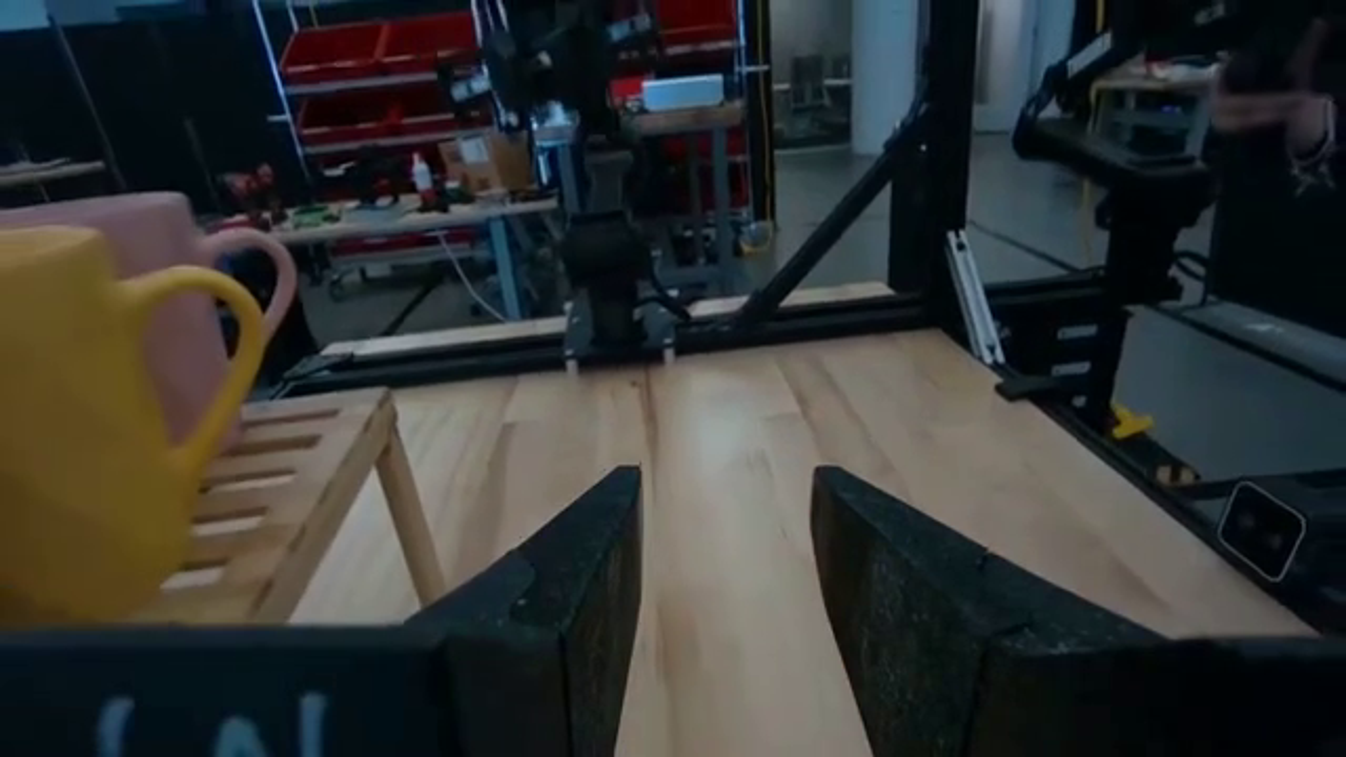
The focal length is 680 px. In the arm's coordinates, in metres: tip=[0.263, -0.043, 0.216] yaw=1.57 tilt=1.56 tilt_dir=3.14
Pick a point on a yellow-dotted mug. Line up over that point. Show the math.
Yellow-dotted mug: at (99, 482)
Spot straight below the gripper: below the image
Error right in the image ≈ -0.163 m
Error up in the image ≈ 0.061 m
Image right, in the arm's axes = (cos(yaw), sin(yaw)) = (cos(1.57), sin(1.57)) = (0.001, 1.000)
Image up, in the arm's axes = (-sin(yaw), cos(yaw)) = (-1.000, 0.001)
Move = error right * image right + error up * image up = -0.163 * (0.001, 1.000) + 0.061 * (-1.000, 0.001) = (-0.061, -0.163) m
Goal = tip + move = (0.263, -0.043) + (-0.061, -0.163) = (0.202, -0.206) m
Length of the move = sqrt((-0.061)^2 + (-0.163)^2) = 0.174 m
Lined up before the move (within 0.02 m)? 0.174 >= 0.02, so no
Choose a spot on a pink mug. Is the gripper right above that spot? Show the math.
Pink mug: at (148, 223)
Spot straight below the gripper: below the image
Error right in the image ≈ -0.192 m
Error up in the image ≈ 0.144 m
Image right, in the arm's axes = (cos(yaw), sin(yaw)) = (cos(1.57), sin(1.57)) = (0.001, 1.000)
Image up, in the arm's axes = (-sin(yaw), cos(yaw)) = (-1.000, 0.001)
Move = error right * image right + error up * image up = -0.192 * (0.001, 1.000) + 0.144 * (-1.000, 0.001) = (-0.144, -0.192) m
Goal = tip + move = (0.263, -0.043) + (-0.144, -0.192) = (0.119, -0.235) m
Length of the move = sqrt((-0.144)^2 + (-0.192)^2) = 0.240 m
Lined up (within 0.02 m)? 0.240 >= 0.02, so no
